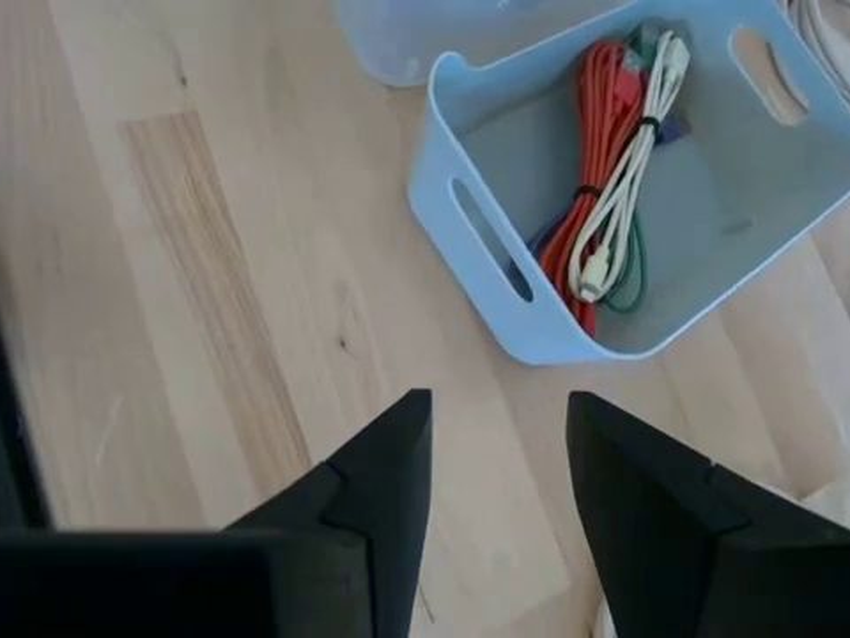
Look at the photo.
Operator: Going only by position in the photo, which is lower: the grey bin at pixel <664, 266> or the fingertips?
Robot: The fingertips
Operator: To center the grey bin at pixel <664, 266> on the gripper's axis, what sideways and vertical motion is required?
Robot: Right by 10.7 cm, down by 2.9 cm
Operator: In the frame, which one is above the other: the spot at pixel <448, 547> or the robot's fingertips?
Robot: The robot's fingertips
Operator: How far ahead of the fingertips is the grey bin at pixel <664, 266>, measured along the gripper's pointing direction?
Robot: About 21.1 cm
